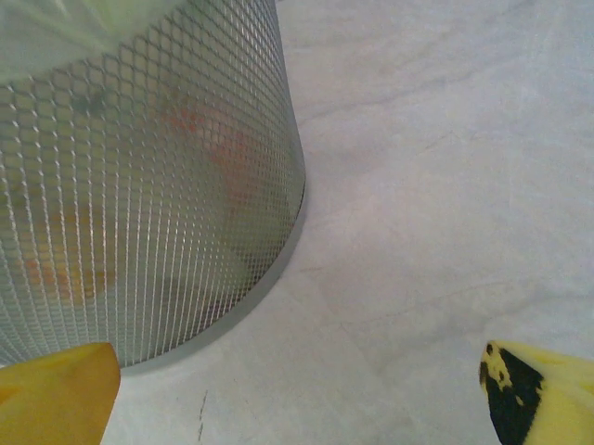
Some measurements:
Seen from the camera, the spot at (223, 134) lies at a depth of 126 millimeters.
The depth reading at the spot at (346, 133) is 251 millimeters.
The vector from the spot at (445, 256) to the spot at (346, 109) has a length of 132 millimeters.
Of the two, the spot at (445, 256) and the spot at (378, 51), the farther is the spot at (378, 51).
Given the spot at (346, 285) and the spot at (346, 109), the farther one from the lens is the spot at (346, 109).
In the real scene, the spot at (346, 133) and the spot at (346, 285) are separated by 113 millimeters, point to point.
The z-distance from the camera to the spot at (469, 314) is 169 millimeters.
